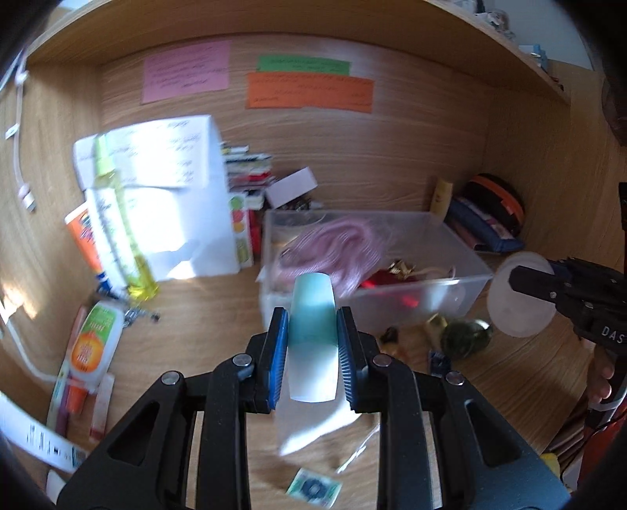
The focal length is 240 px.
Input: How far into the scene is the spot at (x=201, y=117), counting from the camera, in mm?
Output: 171 millimeters or so.
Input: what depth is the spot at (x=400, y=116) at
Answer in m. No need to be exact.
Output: It's 0.37 meters away.
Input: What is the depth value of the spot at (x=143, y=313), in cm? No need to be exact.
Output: Depth: 25 centimeters.
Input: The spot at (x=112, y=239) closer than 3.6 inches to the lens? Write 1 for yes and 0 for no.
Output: 0
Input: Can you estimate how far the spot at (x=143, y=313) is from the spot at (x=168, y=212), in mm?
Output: About 133 millimeters apart.
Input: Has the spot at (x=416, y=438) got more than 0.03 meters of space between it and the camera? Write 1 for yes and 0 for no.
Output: 1
